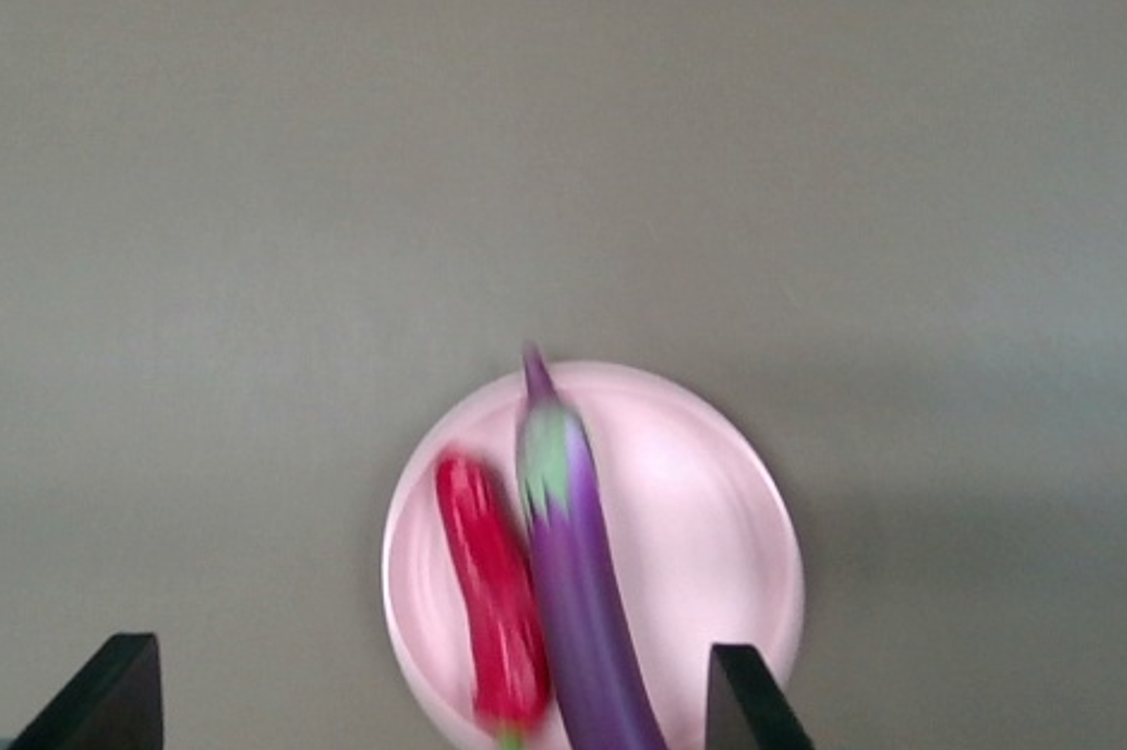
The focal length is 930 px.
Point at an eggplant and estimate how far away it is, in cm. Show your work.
Pixel: (595, 650)
Opposite edges: (544, 636), (625, 612)
Apparent size = sqrt((625 - 544)^2 + (636 - 612)^2) = 84 px
Actual size ≈ 3.8 cm
Depth = focal length * actual size / apparent size = 930 * 3.8 / 84 = 42.1 cm
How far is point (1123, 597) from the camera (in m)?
0.438
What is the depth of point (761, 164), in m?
0.467
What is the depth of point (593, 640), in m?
0.410
